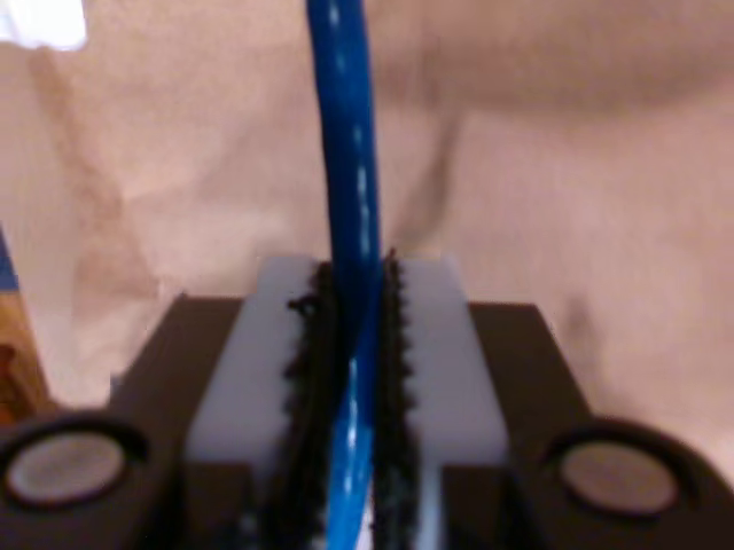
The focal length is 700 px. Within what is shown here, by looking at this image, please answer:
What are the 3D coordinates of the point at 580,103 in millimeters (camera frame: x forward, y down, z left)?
(252, -61, -74)

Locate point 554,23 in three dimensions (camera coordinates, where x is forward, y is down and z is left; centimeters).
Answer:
(23.8, -8.5, -6.1)

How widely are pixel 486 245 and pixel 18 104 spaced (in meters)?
0.188

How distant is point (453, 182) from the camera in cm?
27.7

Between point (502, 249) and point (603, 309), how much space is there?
0.176ft

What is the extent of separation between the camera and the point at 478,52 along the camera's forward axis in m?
0.246

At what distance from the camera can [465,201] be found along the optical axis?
0.281 m

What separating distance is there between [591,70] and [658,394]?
0.161 meters

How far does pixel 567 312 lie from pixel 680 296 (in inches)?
1.81

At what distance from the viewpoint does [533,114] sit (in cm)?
25.6

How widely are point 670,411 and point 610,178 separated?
13.0cm

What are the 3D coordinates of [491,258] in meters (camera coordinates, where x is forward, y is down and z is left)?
(0.295, -0.006, -0.049)

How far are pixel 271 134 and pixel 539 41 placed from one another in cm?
9.9

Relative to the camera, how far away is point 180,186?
27.2 centimetres

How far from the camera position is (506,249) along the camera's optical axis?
0.956 ft

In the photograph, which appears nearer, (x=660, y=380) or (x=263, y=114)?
(x=263, y=114)

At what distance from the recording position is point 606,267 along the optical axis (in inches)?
11.44

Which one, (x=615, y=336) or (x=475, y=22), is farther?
(x=615, y=336)

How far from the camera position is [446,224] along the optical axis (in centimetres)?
28.9

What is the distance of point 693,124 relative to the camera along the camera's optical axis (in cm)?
24.9
